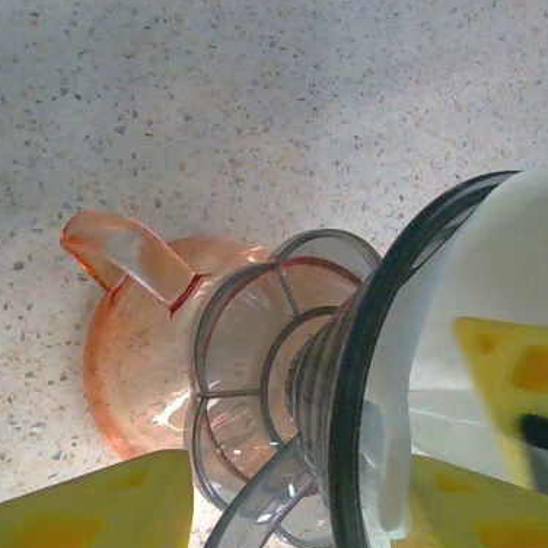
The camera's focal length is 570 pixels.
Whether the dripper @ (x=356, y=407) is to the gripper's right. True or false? true
